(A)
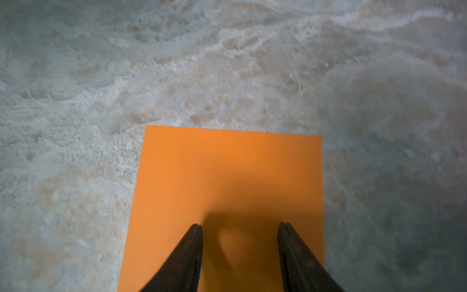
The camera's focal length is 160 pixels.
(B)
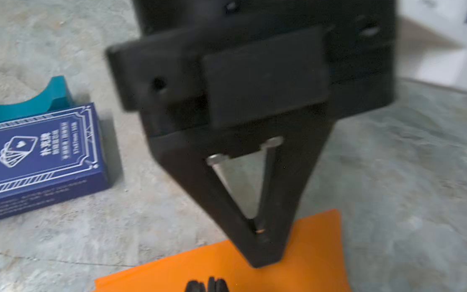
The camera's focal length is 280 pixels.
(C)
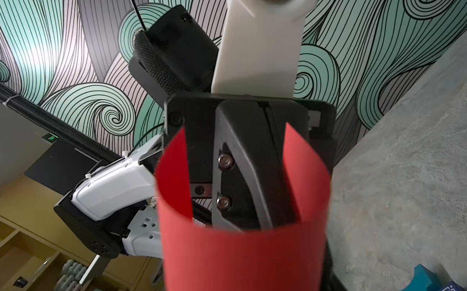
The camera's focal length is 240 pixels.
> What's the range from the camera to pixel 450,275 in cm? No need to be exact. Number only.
26
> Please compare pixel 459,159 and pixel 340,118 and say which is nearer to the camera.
pixel 459,159
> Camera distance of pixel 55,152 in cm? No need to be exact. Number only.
82
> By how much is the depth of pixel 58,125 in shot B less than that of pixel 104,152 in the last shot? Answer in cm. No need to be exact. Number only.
58
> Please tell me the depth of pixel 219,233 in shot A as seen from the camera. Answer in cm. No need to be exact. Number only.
10
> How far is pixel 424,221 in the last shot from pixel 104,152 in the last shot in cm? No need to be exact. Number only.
78
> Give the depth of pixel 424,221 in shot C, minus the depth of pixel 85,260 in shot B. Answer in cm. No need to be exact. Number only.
17
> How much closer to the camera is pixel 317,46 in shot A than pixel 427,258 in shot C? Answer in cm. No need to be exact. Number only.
17
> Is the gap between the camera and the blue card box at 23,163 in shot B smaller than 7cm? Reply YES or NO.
NO
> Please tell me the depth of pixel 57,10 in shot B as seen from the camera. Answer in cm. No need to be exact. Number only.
30
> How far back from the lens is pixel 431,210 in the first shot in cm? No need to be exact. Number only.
10
